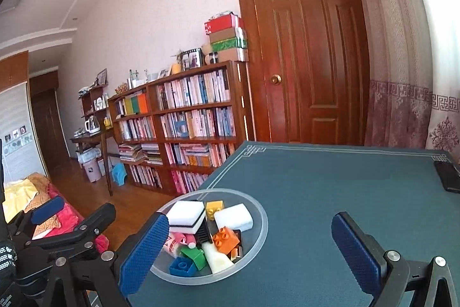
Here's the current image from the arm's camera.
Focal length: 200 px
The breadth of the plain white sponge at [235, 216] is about 5.9 cm.
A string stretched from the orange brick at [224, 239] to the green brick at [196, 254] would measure 4.8 cm.
